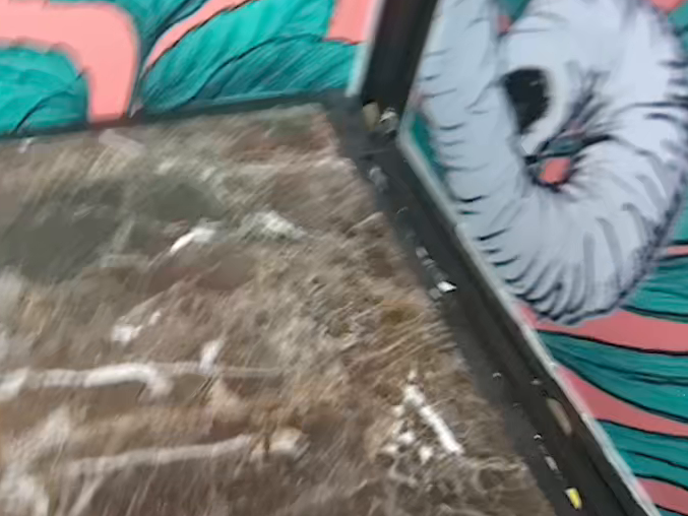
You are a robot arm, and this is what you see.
[request] please estimate depth for point (171, 36)
A: 0.44 meters
B: 0.14 meters
C: 0.77 meters
D: 0.25 meters
[reply] A
[request] How long would a straight line from point (172, 444) to point (217, 87) be?
A: 0.27 meters
B: 0.13 meters
C: 0.06 meters
[reply] A
[request] Depth comparison between point (113, 33) and point (172, 444): which is farther?
A: point (113, 33)
B: point (172, 444)
[reply] A
[request] Point (459, 52) is how far from the camera?
A: 0.24 meters
B: 0.12 meters
C: 0.47 meters
D: 0.06 meters
[reply] C
[request] Depth order question: does point (217, 87) come after point (630, 495) going away from the camera?
A: Yes
B: No
[reply] A
[request] the depth at point (348, 235)?
A: 0.23 meters
B: 0.39 meters
[reply] B
[request] Give the 3D distance separating point (630, 495) and point (171, 36).
A: 0.19 meters
B: 0.26 meters
C: 0.37 meters
[reply] C
